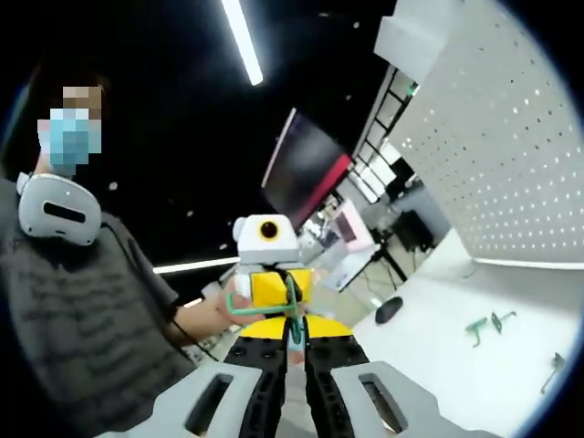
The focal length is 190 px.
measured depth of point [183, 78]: 1189 millimetres
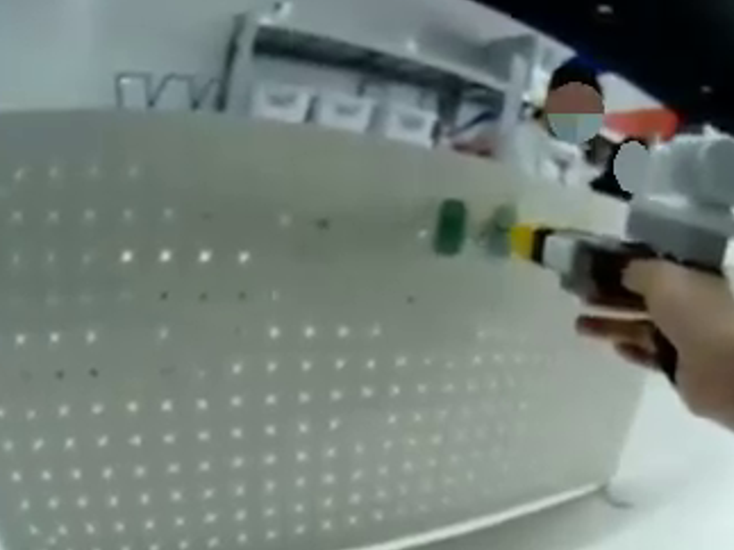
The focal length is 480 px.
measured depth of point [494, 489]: 465 millimetres
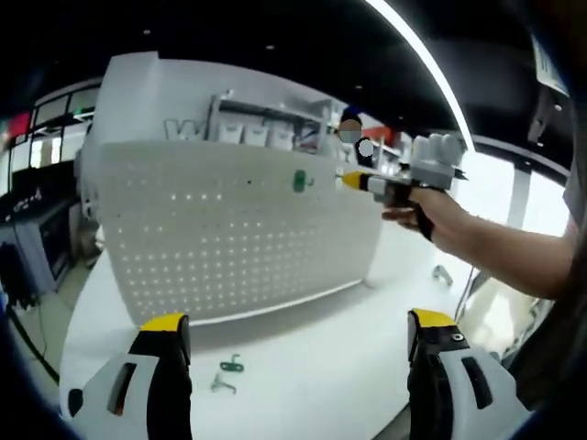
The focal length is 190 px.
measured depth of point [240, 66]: 2080 millimetres
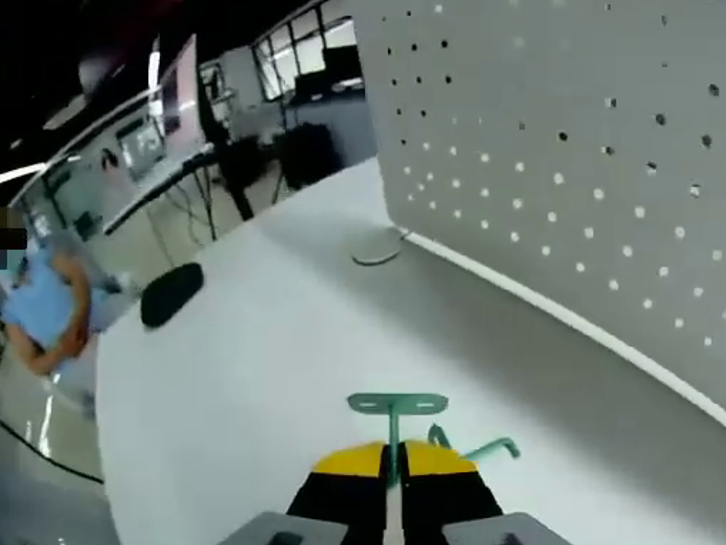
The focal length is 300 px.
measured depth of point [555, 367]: 157 millimetres
